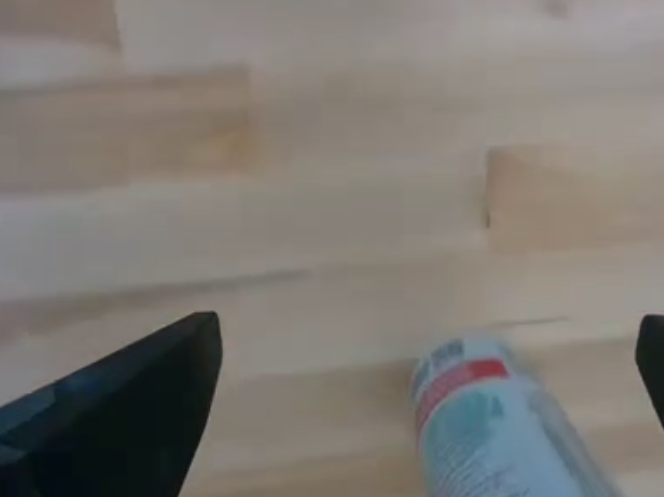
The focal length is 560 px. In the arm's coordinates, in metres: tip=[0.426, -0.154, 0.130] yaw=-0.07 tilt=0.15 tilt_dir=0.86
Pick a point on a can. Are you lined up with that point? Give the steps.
Can: at (495, 440)
Where the gripper would land: (377, 214)
Error right in the picture ≈ 0.031 m
Error up in the picture ≈ -0.062 m
Picture right, in the arm's axes = (cos(yaw), sin(yaw)) = (cos(-0.07), sin(-0.07)) = (0.998, -0.070)
Picture up, in the arm's axes = (-sin(yaw), cos(yaw)) = (0.070, 0.998)
Move = error right × picture right + error up × picture up = 0.031 × (0.998, -0.070) + (-0.062) × (0.070, 0.998) = (0.027, -0.064) m
Goal = tip + move = (0.426, -0.154) + (0.027, -0.064) = (0.453, -0.218) m
Distance to move = √(0.027² + (-0.064)²) = 0.069 m
Lined up (within 0.02 m)? 0.069 ≥ 0.02, so no
